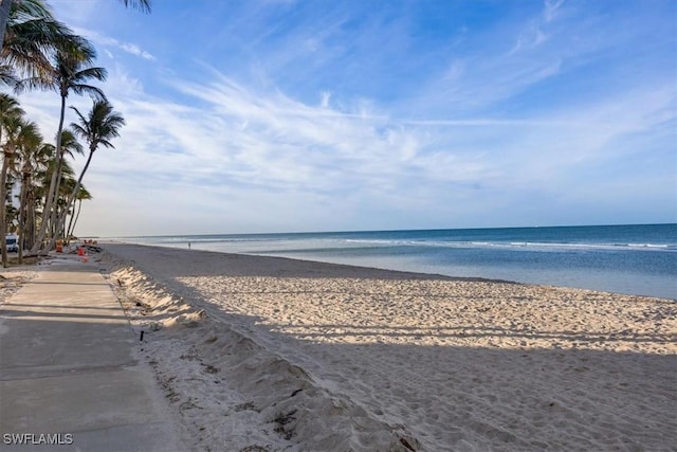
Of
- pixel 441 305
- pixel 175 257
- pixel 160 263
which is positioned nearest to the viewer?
pixel 441 305

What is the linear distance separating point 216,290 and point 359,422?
30.3 ft

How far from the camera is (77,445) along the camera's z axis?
262 cm

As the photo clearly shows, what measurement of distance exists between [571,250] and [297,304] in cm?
3442

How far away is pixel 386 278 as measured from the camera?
15.4 m

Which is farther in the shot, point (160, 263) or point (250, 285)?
point (160, 263)

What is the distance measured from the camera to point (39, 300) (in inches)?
321

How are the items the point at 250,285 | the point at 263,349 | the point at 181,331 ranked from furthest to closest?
the point at 250,285, the point at 181,331, the point at 263,349

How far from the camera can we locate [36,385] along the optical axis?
364 cm

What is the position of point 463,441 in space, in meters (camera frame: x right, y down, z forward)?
(0.89, 1.53, 3.07)

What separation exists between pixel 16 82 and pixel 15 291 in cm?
699

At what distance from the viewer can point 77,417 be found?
118 inches

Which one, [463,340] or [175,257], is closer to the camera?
[463,340]

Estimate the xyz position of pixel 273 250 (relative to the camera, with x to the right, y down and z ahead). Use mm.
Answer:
(-7049, 2636, 46844)

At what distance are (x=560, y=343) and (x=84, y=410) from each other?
5.84 metres

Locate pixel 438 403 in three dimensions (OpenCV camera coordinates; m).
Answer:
(0.88, 1.57, 3.83)

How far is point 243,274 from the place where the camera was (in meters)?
16.5

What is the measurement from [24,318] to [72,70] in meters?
17.5

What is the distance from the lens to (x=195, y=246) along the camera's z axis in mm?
65312

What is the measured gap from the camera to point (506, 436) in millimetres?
3207

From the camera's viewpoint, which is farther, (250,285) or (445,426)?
(250,285)

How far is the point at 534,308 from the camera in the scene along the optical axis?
29.9 feet

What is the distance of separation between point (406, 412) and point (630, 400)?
7.23 feet
